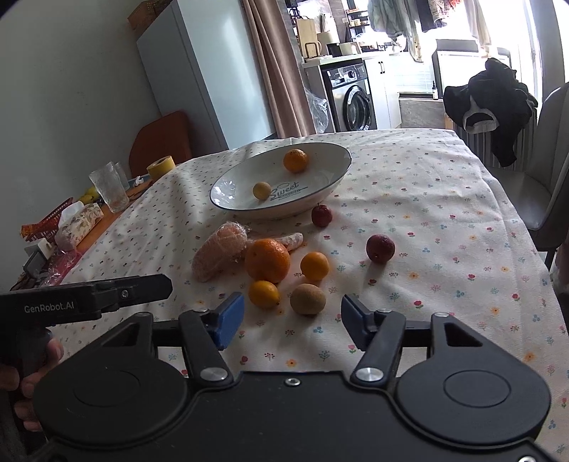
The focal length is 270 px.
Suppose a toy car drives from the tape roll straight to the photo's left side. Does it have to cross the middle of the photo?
No.
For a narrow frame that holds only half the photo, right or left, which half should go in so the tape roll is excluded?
Right.
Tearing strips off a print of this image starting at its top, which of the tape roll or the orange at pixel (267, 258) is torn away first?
The tape roll.
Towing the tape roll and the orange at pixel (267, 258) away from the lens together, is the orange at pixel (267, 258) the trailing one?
Yes.
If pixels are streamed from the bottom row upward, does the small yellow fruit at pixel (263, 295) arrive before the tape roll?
Yes.
